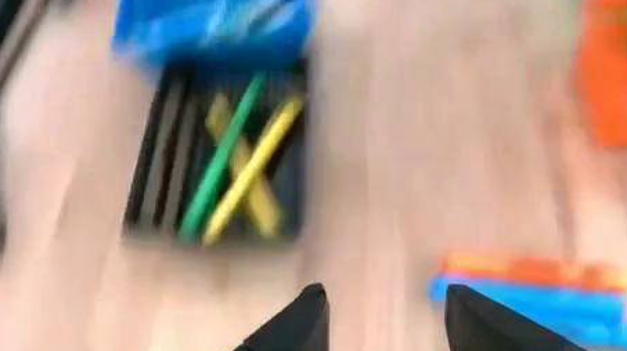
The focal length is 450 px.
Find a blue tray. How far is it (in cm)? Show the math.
Location: (217, 11)
Edges: (116, 20), (312, 20)
Size in pixels = 312 - 116 = 196 px
Actual size ≈ 14.9 cm
Distance = focal length × actual size / size in pixels = 450 × 14.9 / 196 = 34.2 cm
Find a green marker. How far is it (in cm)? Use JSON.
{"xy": [219, 158], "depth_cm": 33.4}
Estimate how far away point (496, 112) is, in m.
0.361
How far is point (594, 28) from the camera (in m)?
0.334
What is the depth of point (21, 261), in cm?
32.6
